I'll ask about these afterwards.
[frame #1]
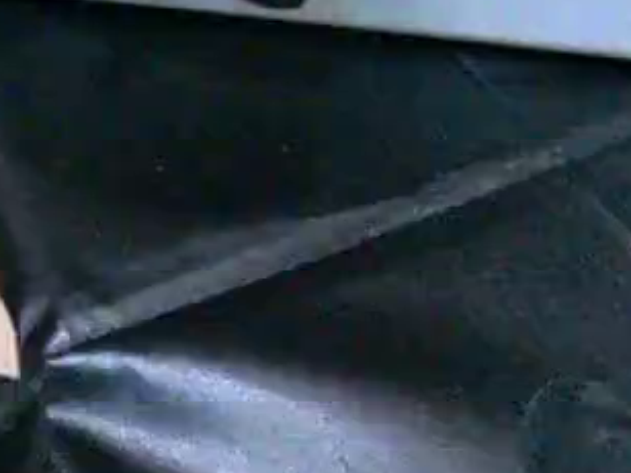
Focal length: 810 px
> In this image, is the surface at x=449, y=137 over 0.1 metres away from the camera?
yes
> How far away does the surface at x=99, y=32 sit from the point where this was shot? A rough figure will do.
0.24 metres
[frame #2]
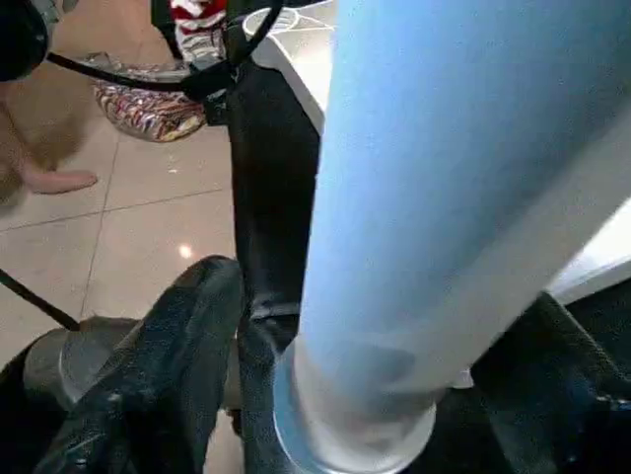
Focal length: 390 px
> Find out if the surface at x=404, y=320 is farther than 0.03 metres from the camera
yes
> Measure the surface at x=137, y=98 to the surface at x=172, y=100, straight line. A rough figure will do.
0.14 metres
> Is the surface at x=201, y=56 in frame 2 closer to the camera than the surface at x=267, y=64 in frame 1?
no
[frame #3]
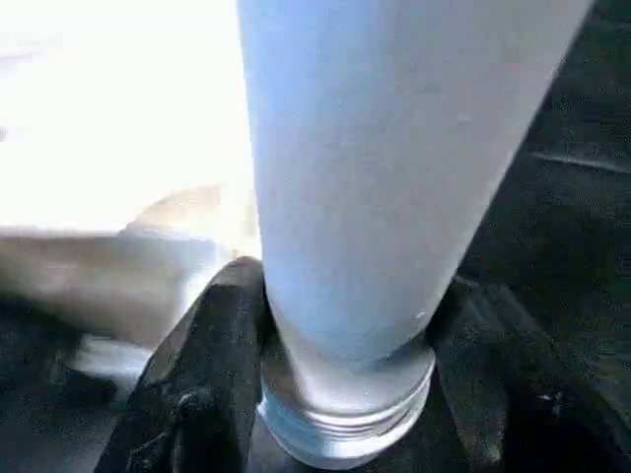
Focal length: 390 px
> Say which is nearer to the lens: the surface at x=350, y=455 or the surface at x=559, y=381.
the surface at x=559, y=381
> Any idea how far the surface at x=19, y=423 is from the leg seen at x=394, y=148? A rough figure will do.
0.16 metres
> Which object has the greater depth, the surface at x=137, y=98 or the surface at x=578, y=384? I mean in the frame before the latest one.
the surface at x=137, y=98
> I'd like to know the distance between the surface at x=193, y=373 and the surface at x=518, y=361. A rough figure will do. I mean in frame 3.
0.05 metres
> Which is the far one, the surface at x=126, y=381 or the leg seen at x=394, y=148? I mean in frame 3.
the surface at x=126, y=381
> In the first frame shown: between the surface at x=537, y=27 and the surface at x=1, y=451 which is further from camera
the surface at x=537, y=27
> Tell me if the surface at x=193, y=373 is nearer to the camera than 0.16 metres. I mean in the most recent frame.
yes
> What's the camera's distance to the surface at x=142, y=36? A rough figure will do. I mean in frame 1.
0.23 metres
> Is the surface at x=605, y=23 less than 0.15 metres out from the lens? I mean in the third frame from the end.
no
